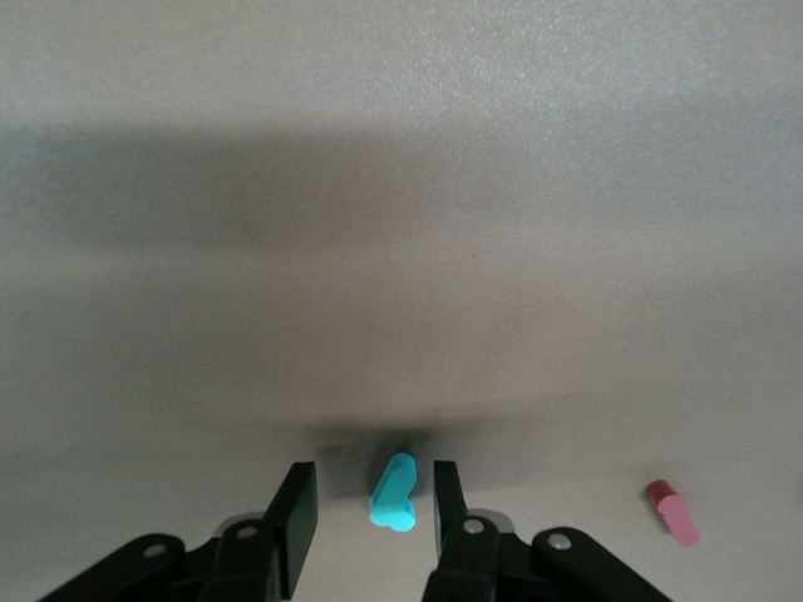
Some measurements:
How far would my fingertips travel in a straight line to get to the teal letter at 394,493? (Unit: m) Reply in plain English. Straight-line range from the fingertips to the teal letter at 394,493: 0.009 metres.
